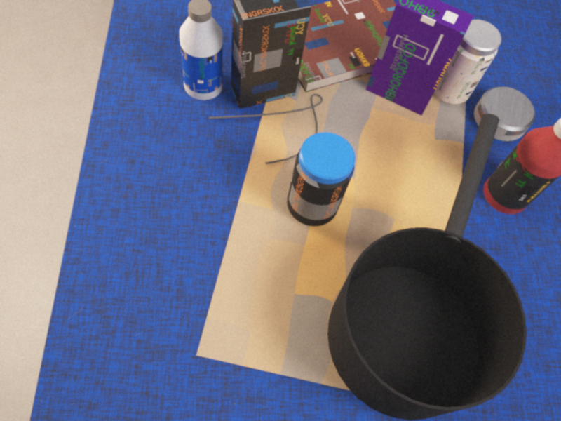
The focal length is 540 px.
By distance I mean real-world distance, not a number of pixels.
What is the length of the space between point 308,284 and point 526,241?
1.052ft

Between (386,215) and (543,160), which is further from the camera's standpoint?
(386,215)

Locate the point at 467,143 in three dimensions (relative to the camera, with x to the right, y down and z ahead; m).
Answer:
(0.287, -0.103, 0.835)

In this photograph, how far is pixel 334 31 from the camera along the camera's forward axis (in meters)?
0.884

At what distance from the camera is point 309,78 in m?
0.833

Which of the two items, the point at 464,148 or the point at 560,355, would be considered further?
the point at 464,148

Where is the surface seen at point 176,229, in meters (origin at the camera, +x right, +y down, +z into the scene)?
(-0.139, 0.025, 0.724)

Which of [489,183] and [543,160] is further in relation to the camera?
[489,183]

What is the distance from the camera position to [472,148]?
2.192 ft

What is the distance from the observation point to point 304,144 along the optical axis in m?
0.648

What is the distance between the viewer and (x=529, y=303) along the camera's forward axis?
72.3 cm

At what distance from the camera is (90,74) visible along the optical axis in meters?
1.962

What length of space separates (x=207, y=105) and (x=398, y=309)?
0.407m

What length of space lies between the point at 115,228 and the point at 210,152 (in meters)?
0.172

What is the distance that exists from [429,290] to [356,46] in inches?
16.09

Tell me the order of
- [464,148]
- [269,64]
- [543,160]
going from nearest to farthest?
[543,160], [269,64], [464,148]

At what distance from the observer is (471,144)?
835 millimetres

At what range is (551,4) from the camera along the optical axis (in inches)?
39.32

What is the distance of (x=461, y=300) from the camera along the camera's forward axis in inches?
27.85

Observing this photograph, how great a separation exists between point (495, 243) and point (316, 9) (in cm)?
47.2

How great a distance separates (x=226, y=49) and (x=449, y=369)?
1.903 ft

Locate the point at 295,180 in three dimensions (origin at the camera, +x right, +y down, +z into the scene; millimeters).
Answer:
(19, -37, 674)

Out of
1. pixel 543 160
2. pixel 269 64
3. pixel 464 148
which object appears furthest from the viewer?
pixel 464 148
